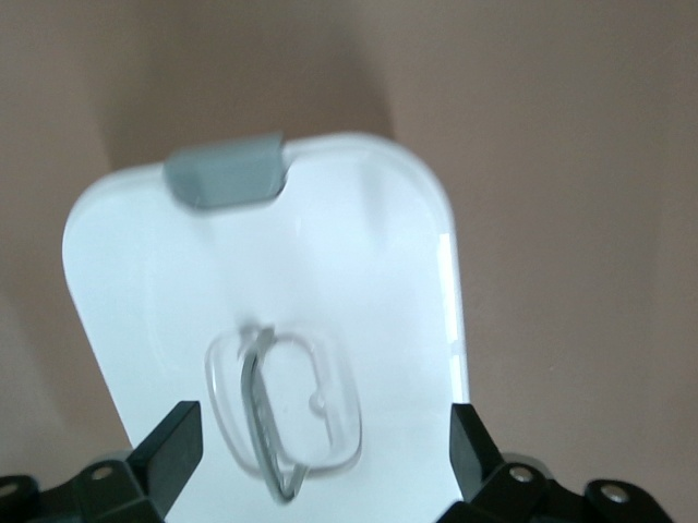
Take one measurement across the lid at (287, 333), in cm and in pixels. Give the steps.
Actual size ~ 23.4 cm
Opposite edges: (92, 346), (461, 322)
Size in the image = sqrt((461 - 92)**2 + (346 - 322)**2) = 370 px
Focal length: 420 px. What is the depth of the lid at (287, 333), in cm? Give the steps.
Distance = focal length * actual size / size in the image = 420 * 23.4 / 370 = 26.6 cm
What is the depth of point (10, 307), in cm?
43.2
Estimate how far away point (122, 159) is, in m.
0.380
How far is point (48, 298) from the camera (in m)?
0.427
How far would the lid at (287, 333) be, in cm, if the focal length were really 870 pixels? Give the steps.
Distance = focal length * actual size / size in the image = 870 * 23.4 / 370 = 55.0 cm
